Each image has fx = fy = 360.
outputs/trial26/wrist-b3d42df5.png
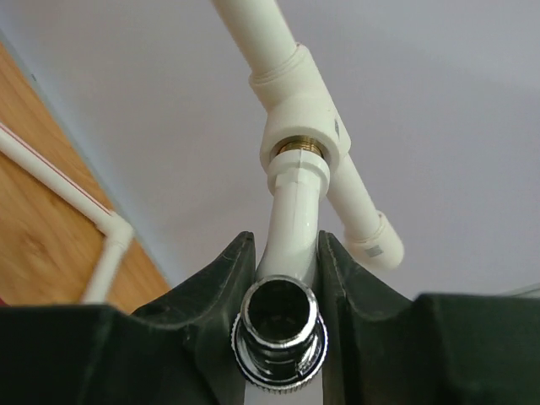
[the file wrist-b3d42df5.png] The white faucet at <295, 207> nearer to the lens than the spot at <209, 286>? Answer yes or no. no
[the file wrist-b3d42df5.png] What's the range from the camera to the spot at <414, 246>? 56.0cm
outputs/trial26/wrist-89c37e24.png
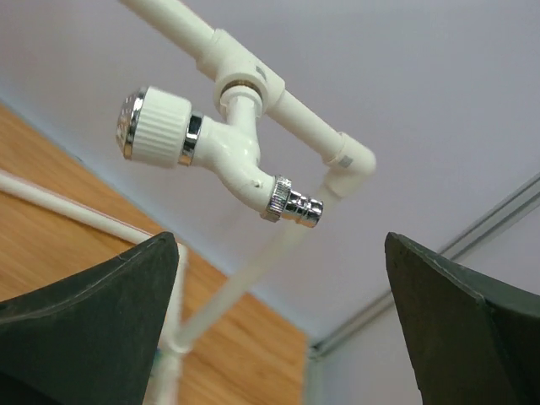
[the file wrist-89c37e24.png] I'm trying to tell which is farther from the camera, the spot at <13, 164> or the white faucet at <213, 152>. the spot at <13, 164>
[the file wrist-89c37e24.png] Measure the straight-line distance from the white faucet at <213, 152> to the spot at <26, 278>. 40.6cm
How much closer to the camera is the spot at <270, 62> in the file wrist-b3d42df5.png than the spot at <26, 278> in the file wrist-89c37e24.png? 29.4cm
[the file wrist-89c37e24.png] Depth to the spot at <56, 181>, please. 60.2cm
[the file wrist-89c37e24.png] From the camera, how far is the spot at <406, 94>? 56.1cm
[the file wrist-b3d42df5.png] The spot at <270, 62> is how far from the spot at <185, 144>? 41.5cm
